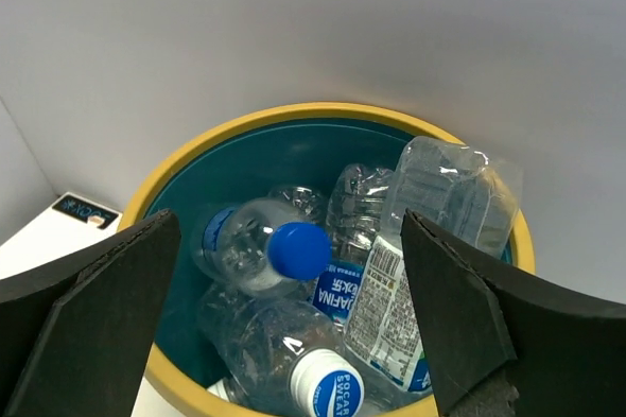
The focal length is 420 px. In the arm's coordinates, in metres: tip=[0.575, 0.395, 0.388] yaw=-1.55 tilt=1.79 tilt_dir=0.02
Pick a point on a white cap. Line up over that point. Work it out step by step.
White cap: at (323, 385)
Spot straight below the gripper: (296, 354)
Offset right in the picture ≈ 0.013 m
Offset up in the picture ≈ -0.021 m
Picture right, in the arm's axes = (cos(yaw), sin(yaw)) = (cos(-1.55), sin(-1.55)) = (0.021, -1.000)
Picture up, in the arm's axes = (-sin(yaw), cos(yaw)) = (1.000, 0.021)
Move = offset right * picture right + offset up * picture up = 0.013 * (0.021, -1.000) + (-0.021) * (1.000, 0.021) = (-0.021, -0.013) m
Target = tip + move = (0.575, 0.395) + (-0.021, -0.013) = (0.554, 0.382) m
Distance to move = sqrt((-0.021)^2 + (-0.013)^2) = 0.025 m
Lined up to begin with (within 0.02 m)? 0.025 >= 0.02, so no
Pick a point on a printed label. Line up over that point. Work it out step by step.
Printed label: at (382, 313)
Spot straight below the gripper: (296, 354)
Offset right in the picture ≈ 0.048 m
Offset up in the picture ≈ 0.031 m
Picture right, in the arm's axes = (cos(yaw), sin(yaw)) = (cos(-1.55), sin(-1.55)) = (0.021, -1.000)
Picture up, in the arm's axes = (-sin(yaw), cos(yaw)) = (1.000, 0.021)
Move = offset right * picture right + offset up * picture up = 0.048 * (0.021, -1.000) + 0.031 * (1.000, 0.021) = (0.032, -0.047) m
Target = tip + move = (0.575, 0.395) + (0.032, -0.047) = (0.607, 0.348) m
Distance to move = sqrt(0.032^2 + (-0.047)^2) = 0.057 m
Lined up to begin with (within 0.02 m)? 0.057 >= 0.02, so no
